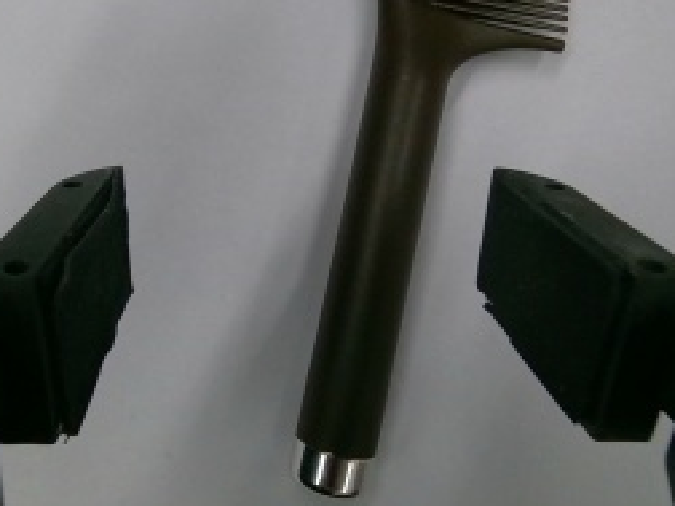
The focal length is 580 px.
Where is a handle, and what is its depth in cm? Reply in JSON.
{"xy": [360, 330], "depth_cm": 13.2}
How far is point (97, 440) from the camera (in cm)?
15.6
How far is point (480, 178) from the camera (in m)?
0.150
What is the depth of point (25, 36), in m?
0.162
